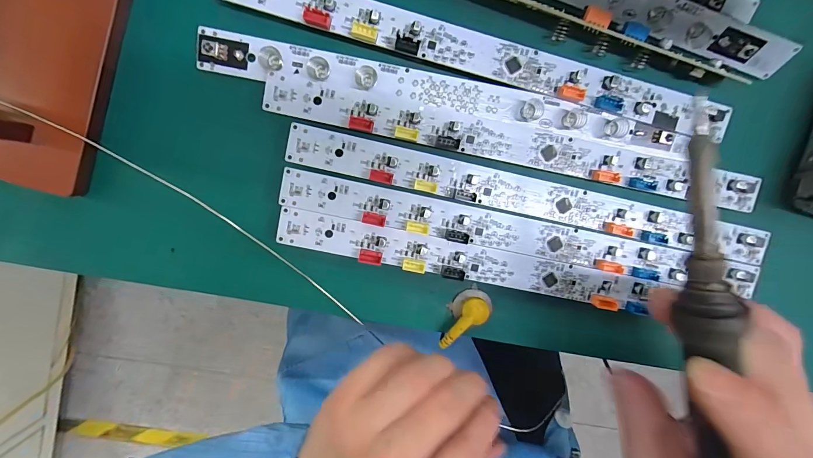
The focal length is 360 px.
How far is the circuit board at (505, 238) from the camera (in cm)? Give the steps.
Opposite edges: (278, 203), (680, 284)
Real size ≈ 23.8 cm
Apparent size = √((680 − 278)² + (284 − 203)²) = 410 px
Distance = focal length × real size / apparent size = 360 × 23.8 / 410 = 20.9 cm
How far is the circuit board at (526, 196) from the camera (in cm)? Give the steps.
Opposite edges: (288, 141), (764, 248)
Real size ≈ 28.2 cm
Apparent size = √((764 − 288)² + (248 − 141)²) = 488 px
Distance = focal length × real size / apparent size = 360 × 28.2 / 488 = 20.8 cm
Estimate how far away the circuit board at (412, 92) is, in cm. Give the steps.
Opposite edges: (195, 60), (683, 158)
Real size ≈ 27.6 cm
Apparent size = √((683 − 195)² + (158 − 60)²) = 498 px
Distance = focal length × real size / apparent size = 360 × 27.6 / 498 = 20.0 cm
